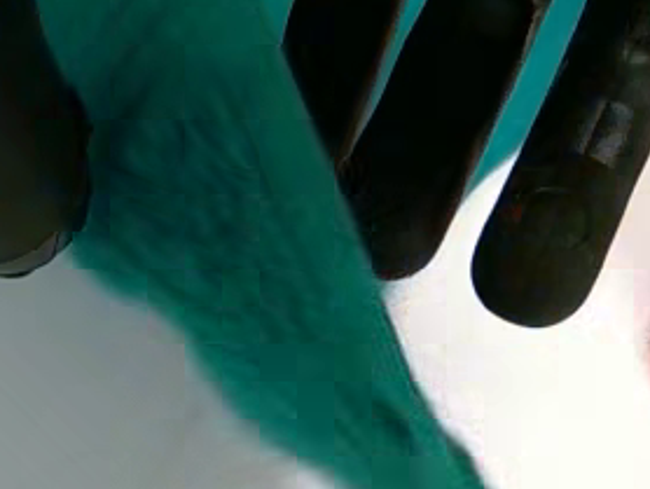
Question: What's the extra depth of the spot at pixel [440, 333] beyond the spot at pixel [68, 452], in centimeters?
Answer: 6.7

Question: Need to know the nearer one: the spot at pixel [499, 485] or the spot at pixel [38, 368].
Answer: spot at pixel [38, 368]

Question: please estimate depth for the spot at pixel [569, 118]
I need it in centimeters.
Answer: 11.9

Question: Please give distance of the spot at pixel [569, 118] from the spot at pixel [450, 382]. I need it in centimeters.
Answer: 11.4

